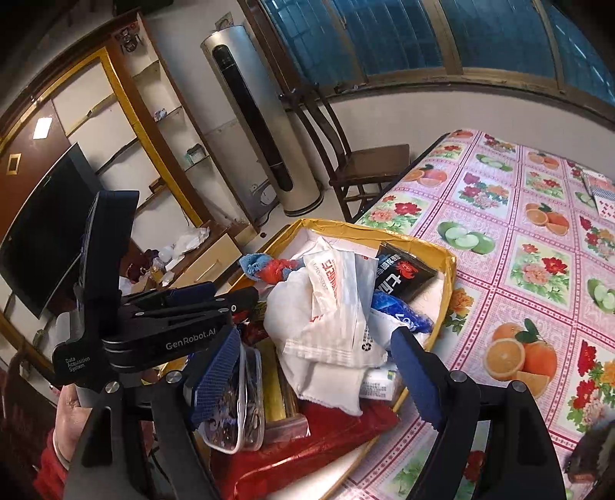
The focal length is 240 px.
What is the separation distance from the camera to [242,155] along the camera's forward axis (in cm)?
186.9

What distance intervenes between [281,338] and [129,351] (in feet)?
0.383

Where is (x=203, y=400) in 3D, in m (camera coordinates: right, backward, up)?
(-0.040, -0.069, -0.049)

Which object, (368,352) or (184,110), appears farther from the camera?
(184,110)

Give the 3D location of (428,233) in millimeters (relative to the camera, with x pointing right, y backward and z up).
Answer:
(160, -301, 44)

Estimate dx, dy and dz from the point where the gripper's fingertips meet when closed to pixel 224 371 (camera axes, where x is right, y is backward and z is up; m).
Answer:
(-0.039, 0.041, -0.009)

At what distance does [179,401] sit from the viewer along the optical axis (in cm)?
6.0

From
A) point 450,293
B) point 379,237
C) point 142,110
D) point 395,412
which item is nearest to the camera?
point 395,412

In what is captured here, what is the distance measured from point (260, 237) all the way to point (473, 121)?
1.851m

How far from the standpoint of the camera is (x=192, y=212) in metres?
1.725

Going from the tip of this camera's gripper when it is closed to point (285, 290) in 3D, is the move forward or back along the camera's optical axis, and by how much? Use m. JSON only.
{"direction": "forward", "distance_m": 0.075}

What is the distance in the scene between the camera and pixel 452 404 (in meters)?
0.059

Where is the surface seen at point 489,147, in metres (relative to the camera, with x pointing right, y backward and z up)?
(0.414, -0.391, 0.276)

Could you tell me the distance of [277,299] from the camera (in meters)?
0.200

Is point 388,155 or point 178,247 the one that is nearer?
point 388,155

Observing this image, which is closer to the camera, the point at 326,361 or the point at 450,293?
the point at 326,361

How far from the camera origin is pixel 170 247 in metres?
1.641

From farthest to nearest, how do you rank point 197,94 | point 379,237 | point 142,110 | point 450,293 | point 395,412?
point 197,94
point 142,110
point 379,237
point 450,293
point 395,412

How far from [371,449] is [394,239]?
226 millimetres

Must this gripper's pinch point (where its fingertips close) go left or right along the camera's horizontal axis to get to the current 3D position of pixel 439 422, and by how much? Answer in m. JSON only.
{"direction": "right", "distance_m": 0.040}

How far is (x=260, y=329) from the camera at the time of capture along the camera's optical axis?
217 mm

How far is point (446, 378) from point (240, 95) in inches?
73.94

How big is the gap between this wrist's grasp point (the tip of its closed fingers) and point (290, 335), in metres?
0.053

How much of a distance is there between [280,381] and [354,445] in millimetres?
79

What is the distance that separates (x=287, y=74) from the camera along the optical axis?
58.36 inches

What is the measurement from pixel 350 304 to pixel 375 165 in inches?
46.96

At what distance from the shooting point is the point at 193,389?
6.5cm
